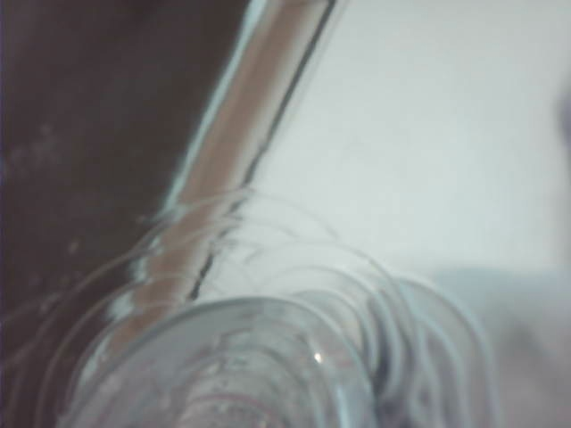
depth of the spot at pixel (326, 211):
27.5 cm.
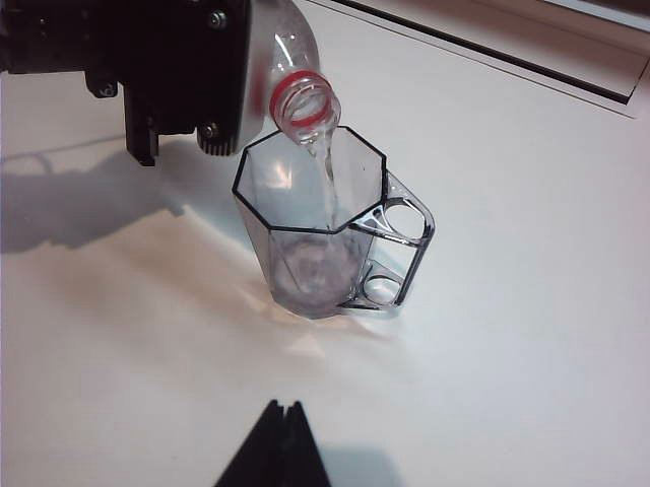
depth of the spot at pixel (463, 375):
27.5 cm.
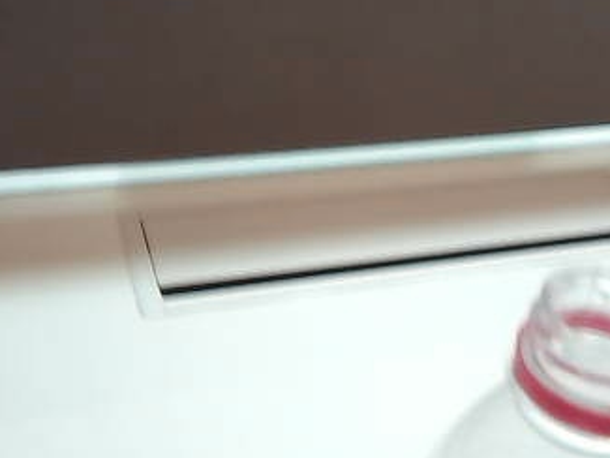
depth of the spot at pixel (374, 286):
53.0 cm.
